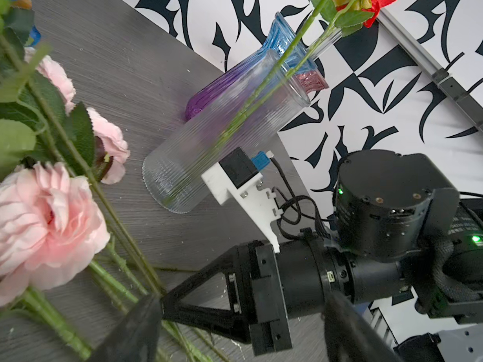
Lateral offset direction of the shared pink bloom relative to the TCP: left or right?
left
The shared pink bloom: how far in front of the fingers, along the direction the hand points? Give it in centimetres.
3.9 centimetres
